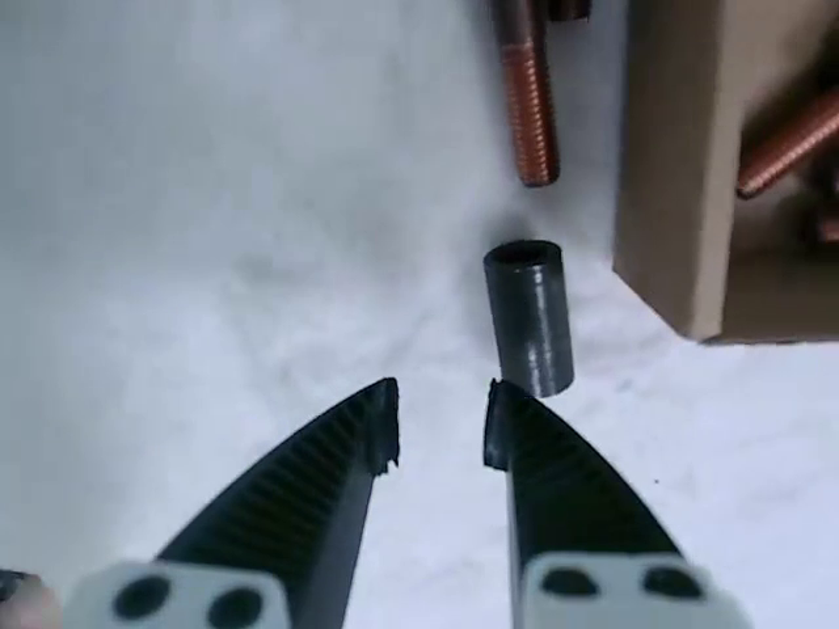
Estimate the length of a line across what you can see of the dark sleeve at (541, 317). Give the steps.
Physical size ≈ 1.8 cm
Edge pixels: (494, 323), (568, 315)
Apparent size = √((568 - 494)² + (323 - 315)²) = 74 px
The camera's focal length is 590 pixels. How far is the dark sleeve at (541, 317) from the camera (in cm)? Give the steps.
Depth = focal length · physical size / apparent size = 590 · 1.8 / 74 = 14.4 cm
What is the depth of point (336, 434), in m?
0.110
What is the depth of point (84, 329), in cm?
14.8
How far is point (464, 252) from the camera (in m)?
0.149
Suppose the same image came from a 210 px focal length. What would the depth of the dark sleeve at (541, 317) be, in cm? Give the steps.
Depth = focal length · physical size / apparent size = 210 · 1.8 / 74 = 5.1 cm
